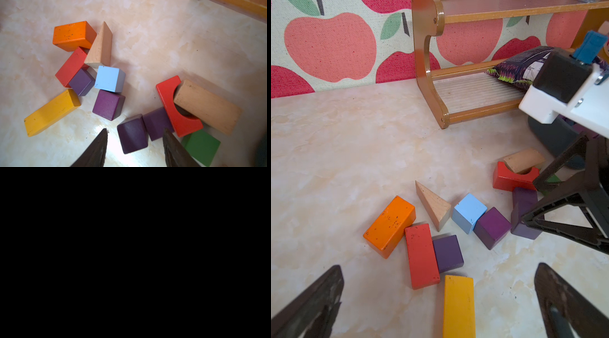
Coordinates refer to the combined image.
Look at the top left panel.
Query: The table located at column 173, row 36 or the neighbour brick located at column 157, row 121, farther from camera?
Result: the table
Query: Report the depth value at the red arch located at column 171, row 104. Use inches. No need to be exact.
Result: 4 inches
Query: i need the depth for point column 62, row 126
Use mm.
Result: 155 millimetres
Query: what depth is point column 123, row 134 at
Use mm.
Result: 109 millimetres
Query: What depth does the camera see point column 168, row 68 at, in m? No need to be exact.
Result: 0.14 metres
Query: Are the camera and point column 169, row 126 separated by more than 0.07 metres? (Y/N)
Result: Y
